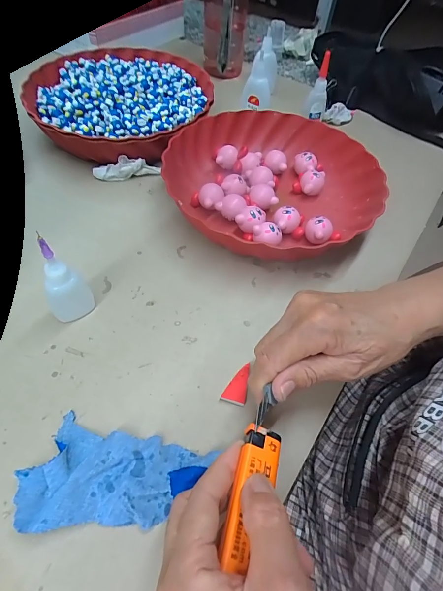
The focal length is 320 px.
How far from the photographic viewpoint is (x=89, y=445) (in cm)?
22.4

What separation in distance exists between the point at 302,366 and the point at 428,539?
103mm

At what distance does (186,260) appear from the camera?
337 mm

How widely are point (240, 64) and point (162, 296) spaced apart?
57.7cm

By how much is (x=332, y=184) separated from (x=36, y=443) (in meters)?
0.419

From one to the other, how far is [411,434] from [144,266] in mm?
264

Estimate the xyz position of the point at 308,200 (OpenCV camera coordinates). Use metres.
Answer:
(0.110, -0.119, 0.405)

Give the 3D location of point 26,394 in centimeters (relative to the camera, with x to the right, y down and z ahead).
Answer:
(-15.0, 7.6, 24.7)

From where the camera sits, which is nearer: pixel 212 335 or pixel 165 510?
pixel 165 510

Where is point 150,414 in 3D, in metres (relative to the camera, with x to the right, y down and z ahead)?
(-0.054, 0.091, 0.246)

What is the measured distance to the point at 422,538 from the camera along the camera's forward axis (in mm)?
157

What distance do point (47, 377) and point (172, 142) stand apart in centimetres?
28.4

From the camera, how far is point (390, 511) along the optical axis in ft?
0.615

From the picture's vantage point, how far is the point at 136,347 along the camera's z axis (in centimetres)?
27.8

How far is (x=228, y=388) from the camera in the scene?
0.837ft

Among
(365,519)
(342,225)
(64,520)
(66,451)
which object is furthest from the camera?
(342,225)

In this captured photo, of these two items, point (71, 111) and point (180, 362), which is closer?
point (180, 362)

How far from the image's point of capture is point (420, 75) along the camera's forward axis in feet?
1.569

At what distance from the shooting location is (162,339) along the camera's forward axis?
283 millimetres

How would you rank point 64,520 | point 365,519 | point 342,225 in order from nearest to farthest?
point 64,520
point 365,519
point 342,225

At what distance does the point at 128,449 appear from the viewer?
221mm

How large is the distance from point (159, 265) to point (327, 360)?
193 mm

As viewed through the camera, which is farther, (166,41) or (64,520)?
(166,41)
